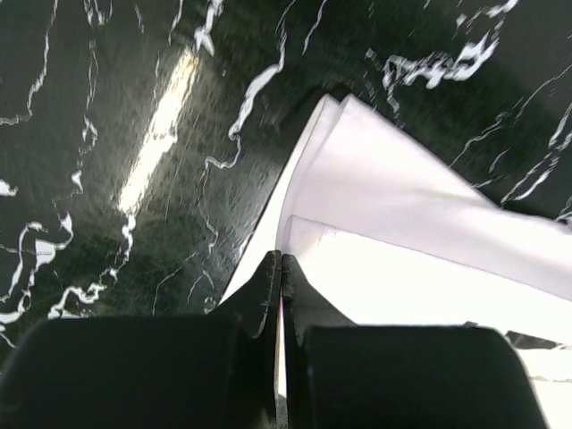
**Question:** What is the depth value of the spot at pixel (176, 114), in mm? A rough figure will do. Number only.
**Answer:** 202

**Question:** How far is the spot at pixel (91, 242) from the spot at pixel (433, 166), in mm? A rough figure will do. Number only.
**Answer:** 232

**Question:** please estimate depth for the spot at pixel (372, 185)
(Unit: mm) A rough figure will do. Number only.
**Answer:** 220

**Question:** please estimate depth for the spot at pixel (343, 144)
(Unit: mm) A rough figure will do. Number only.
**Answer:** 211

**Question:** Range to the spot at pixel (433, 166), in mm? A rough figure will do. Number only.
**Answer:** 220

